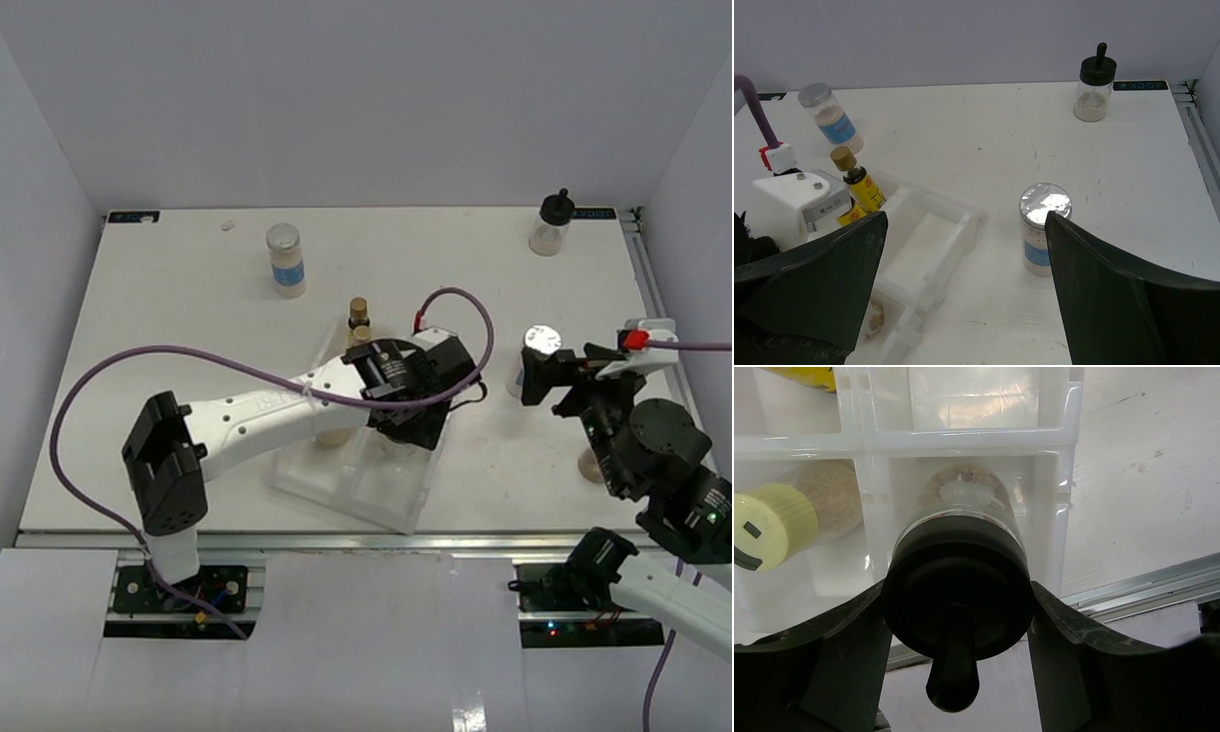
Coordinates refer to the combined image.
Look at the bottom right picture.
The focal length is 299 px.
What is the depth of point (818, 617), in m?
0.094
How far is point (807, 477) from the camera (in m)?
0.194
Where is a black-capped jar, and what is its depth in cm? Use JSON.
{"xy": [955, 584], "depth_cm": 11.2}
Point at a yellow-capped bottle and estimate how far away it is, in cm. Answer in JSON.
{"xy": [768, 530], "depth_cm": 16.6}
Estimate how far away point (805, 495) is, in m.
0.184
